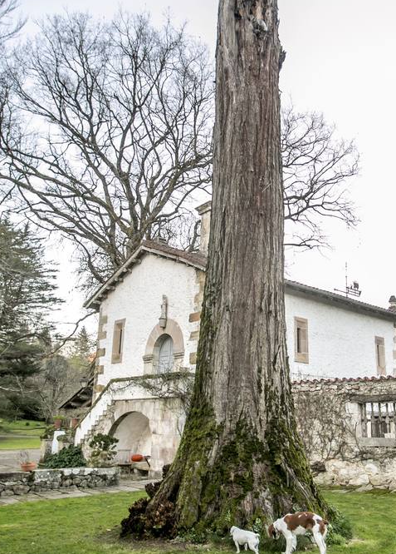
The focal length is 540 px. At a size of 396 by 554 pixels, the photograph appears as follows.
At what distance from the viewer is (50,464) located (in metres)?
15.5

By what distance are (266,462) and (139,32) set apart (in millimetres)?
20398

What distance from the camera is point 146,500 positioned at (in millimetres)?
6180

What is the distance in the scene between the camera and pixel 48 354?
65.4 ft

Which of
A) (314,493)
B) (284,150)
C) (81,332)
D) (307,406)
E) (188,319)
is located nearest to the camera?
(314,493)

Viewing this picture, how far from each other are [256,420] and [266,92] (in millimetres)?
4071

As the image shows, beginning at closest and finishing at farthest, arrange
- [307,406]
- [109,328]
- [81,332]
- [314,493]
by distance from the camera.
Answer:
[314,493], [307,406], [109,328], [81,332]

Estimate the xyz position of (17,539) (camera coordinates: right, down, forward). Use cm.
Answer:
(-200, 289, 612)

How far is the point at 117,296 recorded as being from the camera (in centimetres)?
1807

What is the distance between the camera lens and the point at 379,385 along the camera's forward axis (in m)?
11.3

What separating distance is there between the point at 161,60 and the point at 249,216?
58.5 feet

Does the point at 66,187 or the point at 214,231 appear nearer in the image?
the point at 214,231

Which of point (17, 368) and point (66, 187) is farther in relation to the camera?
point (17, 368)

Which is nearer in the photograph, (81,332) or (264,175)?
(264,175)

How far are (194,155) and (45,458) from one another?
42.5 ft

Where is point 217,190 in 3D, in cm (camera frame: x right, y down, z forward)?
(25, -109, 675)

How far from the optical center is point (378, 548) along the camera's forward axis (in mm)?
5452

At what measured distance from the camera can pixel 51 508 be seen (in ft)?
28.2

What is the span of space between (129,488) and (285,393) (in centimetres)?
680

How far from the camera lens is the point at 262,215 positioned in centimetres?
648

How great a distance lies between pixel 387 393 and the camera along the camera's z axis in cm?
1112

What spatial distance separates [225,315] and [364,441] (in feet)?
22.0

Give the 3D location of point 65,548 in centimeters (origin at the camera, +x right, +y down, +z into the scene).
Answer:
(-132, 269, 549)
